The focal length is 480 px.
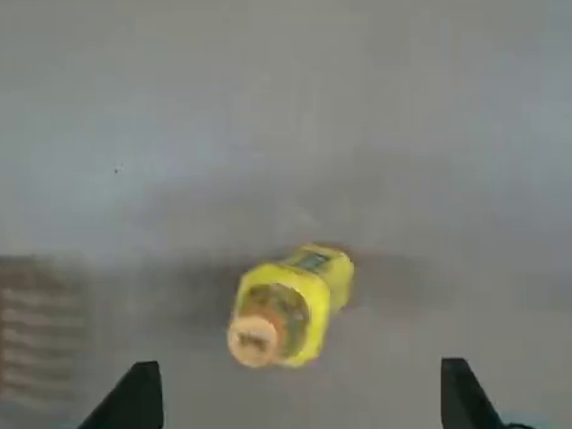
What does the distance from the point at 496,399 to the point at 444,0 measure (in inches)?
15.01

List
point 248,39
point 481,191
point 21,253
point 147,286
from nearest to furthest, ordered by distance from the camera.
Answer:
point 481,191
point 248,39
point 147,286
point 21,253

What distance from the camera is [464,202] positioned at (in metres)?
0.44

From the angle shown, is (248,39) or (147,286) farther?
(147,286)

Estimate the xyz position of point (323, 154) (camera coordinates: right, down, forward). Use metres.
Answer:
(0.037, -0.060, 0.472)

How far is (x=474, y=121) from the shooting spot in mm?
438

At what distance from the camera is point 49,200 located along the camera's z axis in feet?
1.81

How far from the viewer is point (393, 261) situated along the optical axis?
1.513ft

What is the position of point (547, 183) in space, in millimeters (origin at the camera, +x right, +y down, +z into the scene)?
(242, -28, 424)

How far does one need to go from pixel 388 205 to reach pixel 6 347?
451mm

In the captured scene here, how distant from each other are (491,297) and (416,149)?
0.514 feet

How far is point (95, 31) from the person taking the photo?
0.53 metres

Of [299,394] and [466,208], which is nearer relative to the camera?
[466,208]

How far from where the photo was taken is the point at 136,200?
52.5 cm

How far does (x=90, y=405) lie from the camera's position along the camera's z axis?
549mm

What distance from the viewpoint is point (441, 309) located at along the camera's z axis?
1.481ft

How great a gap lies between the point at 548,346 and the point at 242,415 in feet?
1.01

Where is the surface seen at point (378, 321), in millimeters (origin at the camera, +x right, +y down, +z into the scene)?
(90, 103, 466)

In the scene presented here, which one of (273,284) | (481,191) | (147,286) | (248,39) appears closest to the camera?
(273,284)

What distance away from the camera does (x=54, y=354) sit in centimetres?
55.7

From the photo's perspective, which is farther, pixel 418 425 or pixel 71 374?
pixel 71 374

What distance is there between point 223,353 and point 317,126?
24.9 centimetres

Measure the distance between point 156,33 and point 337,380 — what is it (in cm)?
40.1
